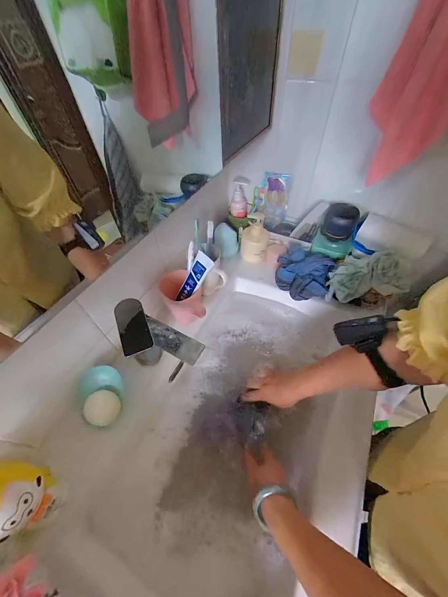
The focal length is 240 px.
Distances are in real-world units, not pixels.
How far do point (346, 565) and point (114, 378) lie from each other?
1.379 ft

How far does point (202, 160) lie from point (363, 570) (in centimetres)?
91.9

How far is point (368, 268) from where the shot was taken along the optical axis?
0.547m

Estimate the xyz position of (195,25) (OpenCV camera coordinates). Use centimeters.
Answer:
(-5.4, -51.4, 45.0)

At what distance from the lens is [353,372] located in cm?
40.9

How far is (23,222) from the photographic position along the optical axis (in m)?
0.499

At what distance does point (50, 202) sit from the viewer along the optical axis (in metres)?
0.511

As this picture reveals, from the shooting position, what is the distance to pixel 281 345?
1.956ft

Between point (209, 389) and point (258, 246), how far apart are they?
38.8 cm

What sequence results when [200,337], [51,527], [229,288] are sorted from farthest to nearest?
1. [229,288]
2. [200,337]
3. [51,527]

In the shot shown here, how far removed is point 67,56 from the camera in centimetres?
57.8

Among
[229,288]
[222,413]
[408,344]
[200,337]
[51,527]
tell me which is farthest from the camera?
[229,288]

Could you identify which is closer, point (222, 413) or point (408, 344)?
point (408, 344)

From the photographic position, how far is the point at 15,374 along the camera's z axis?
37.0 centimetres

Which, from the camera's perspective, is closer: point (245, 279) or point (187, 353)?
point (187, 353)

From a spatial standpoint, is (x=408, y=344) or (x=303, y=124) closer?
(x=408, y=344)

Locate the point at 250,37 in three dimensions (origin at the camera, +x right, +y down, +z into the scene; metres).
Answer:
(0.032, -0.319, 0.291)

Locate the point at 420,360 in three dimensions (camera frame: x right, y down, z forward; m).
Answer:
(0.245, 0.077, 0.297)

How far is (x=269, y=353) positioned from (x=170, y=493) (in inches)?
13.07

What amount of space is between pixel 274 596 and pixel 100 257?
71.1 cm

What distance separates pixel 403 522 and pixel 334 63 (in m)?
0.745

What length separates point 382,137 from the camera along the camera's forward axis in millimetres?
443

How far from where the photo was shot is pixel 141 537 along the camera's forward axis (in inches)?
14.79
